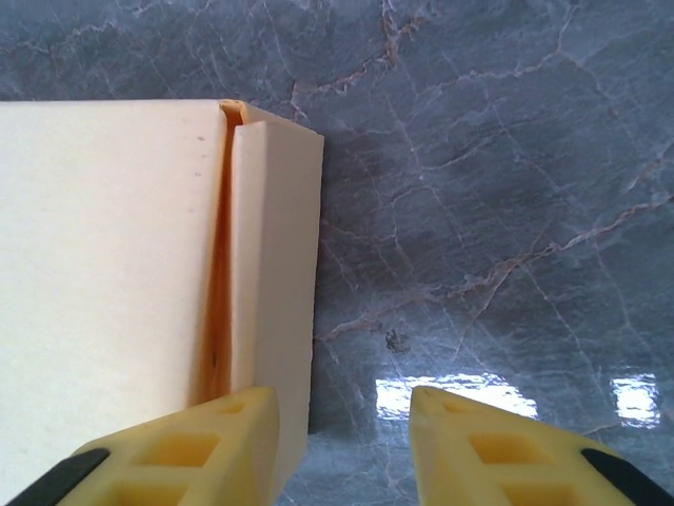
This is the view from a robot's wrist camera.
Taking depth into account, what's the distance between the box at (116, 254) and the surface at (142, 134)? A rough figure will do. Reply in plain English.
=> Around 1 inch, point to point.
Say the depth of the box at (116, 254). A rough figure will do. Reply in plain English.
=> I'd say 4 inches.
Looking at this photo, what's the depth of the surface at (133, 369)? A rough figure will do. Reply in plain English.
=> Roughly 4 inches.
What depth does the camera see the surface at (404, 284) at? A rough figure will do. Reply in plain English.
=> Close to 5 inches.
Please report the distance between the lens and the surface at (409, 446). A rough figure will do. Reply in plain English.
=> The camera is 5 inches from the surface at (409, 446).
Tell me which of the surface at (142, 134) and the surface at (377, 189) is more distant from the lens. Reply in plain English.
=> The farther one is the surface at (377, 189).
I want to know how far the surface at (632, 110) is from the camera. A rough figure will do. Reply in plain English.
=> Its depth is about 4 inches.
